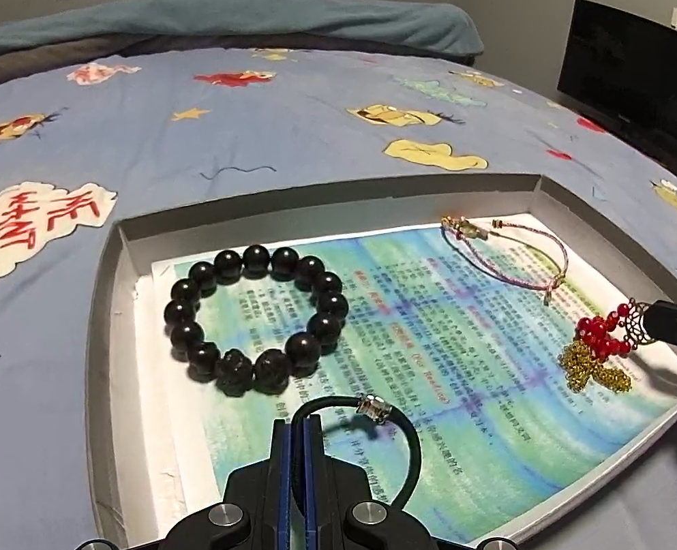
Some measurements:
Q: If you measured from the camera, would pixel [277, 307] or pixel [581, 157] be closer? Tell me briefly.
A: Comparing how far pixel [277, 307] and pixel [581, 157] are from the camera, the nearer is pixel [277, 307].
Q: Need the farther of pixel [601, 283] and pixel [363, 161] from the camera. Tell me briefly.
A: Between pixel [601, 283] and pixel [363, 161], the more distant from the lens is pixel [363, 161].
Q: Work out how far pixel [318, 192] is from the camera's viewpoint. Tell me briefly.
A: The camera is separated from pixel [318, 192] by 230 mm.
